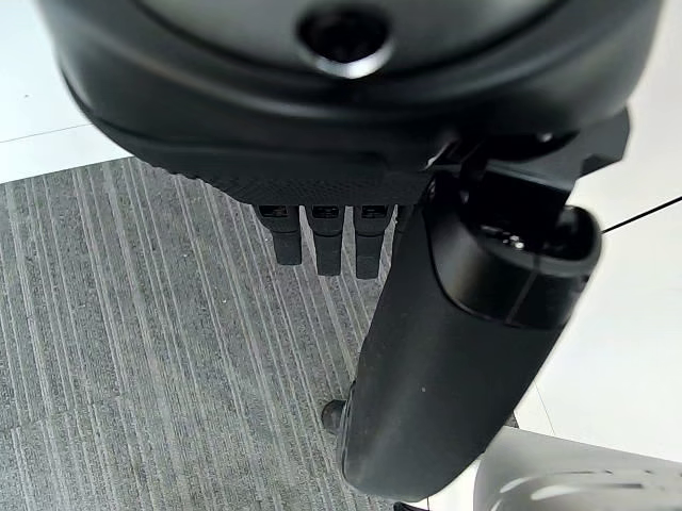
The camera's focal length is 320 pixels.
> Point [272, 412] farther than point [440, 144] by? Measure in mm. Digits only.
484
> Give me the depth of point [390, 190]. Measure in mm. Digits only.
71
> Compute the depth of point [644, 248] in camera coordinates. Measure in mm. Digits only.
313
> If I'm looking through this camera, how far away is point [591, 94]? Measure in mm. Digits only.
49
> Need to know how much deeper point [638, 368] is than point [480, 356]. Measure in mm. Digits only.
290
